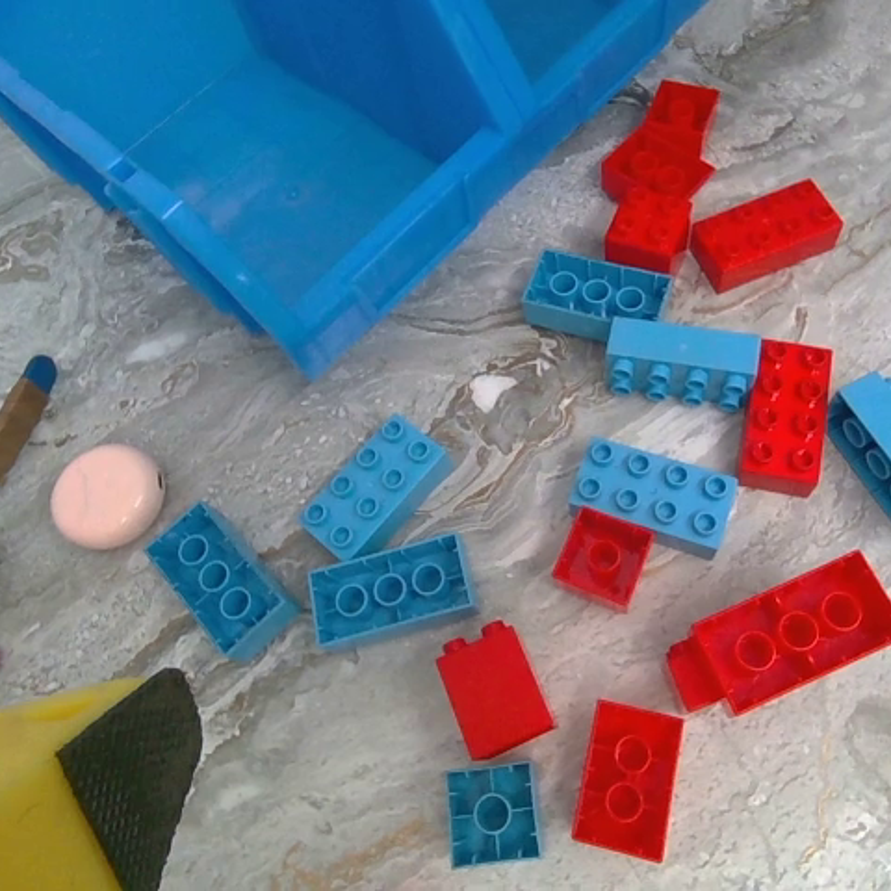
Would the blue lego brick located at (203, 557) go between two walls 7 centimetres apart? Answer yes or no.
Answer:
yes
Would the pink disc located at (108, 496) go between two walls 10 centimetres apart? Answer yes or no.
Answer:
yes
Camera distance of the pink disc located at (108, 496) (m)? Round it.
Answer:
0.32
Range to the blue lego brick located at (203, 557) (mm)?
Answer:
304
